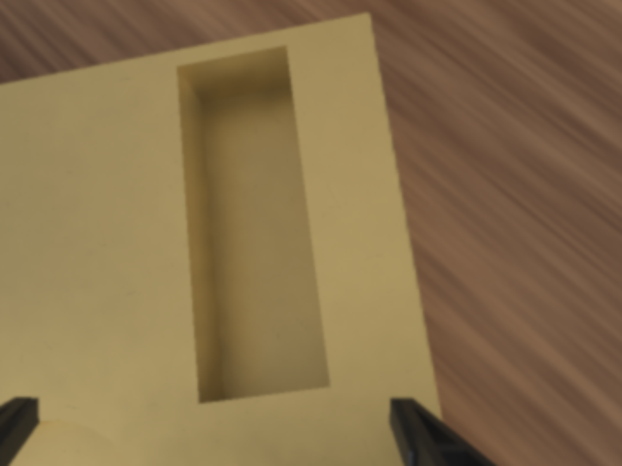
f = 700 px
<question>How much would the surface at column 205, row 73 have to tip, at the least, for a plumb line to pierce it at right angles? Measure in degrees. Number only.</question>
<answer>90</answer>
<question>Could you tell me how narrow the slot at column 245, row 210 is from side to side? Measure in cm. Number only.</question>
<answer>3.0</answer>
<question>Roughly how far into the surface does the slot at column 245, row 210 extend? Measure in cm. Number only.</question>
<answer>2.3</answer>
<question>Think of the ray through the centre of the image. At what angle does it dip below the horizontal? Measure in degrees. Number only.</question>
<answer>73</answer>
